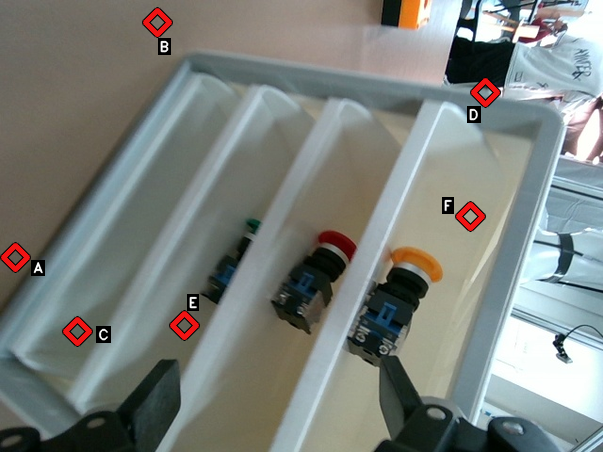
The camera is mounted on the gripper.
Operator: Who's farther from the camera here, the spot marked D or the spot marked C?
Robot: spot marked C
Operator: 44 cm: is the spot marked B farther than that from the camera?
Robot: Nope.
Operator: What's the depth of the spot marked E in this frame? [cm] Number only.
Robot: 27.2
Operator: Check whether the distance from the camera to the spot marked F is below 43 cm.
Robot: Yep.
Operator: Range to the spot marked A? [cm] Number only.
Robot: 25.1
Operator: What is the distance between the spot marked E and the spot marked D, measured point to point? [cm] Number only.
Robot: 25.9
